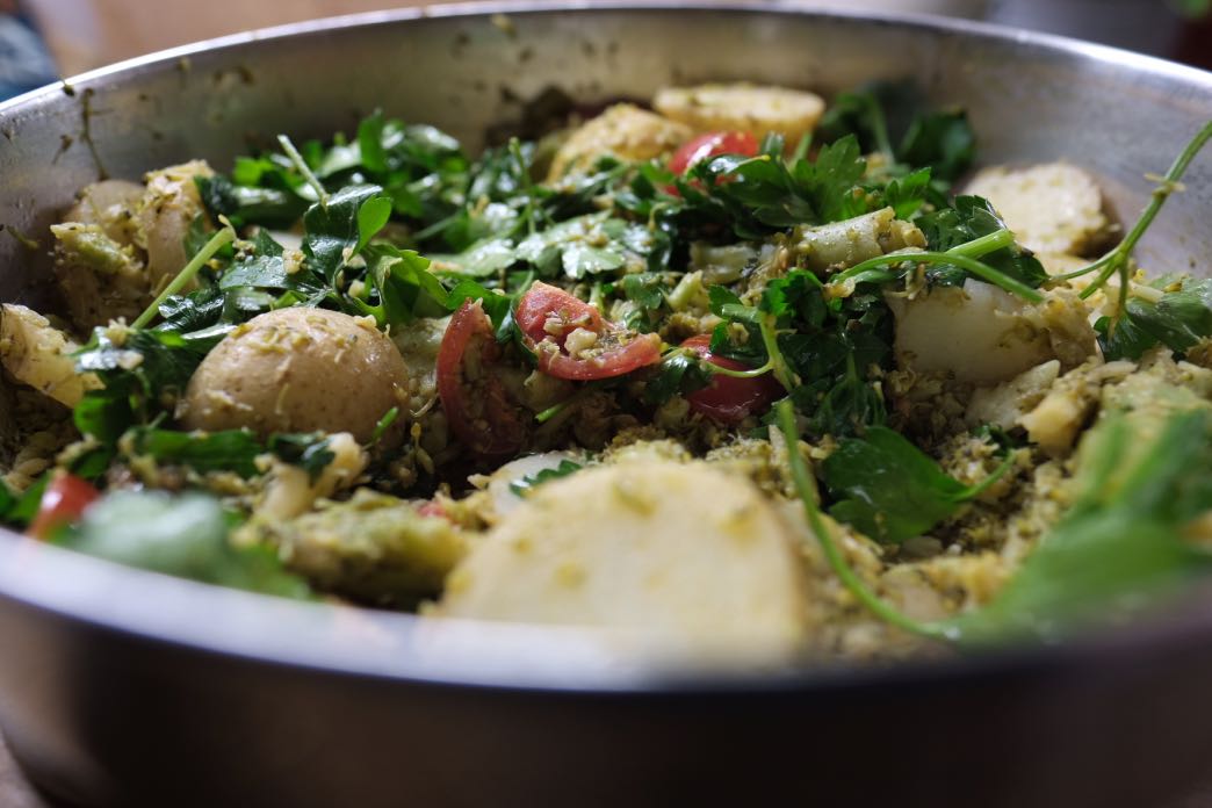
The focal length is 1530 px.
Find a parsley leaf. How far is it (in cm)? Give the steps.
Pixel: (889, 485)
Edge pixels: (822, 464), (957, 509)
Size in the image = sqrt((957 - 822)^2 + (509 - 464)^2) = 142 px
Real size ≈ 2.3 cm
Depth = focal length * real size / size in the image = 1530 * 2.3 / 142 = 24.8 cm
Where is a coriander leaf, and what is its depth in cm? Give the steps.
Pixel: (177, 541)
Edge pixels: (85, 512), (308, 588)
Size in the image = sqrt((308 - 85)^2 + (588 - 512)^2) = 236 px
Real size ≈ 3.2 cm
Depth = focal length * real size / size in the image = 1530 * 3.2 / 236 = 20.7 cm
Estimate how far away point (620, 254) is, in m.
0.30
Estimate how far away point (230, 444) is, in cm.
23.7
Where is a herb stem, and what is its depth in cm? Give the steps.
Pixel: (832, 548)
Edge pixels: (774, 408), (930, 637)
Size in the image = sqrt((930 - 774)^2 + (637 - 408)^2) = 277 px
Real size ≈ 3.9 cm
Depth = focal length * real size / size in the image = 1530 * 3.9 / 277 = 21.5 cm
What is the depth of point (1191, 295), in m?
0.27
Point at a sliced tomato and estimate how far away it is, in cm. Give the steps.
Pixel: (476, 387)
Edge pixels: (457, 311), (496, 455)
Size in the image = sqrt((496 - 457)^2 + (455 - 311)^2) = 149 px
Real size ≈ 2.7 cm
Depth = focal length * real size / size in the image = 1530 * 2.7 / 149 = 27.7 cm
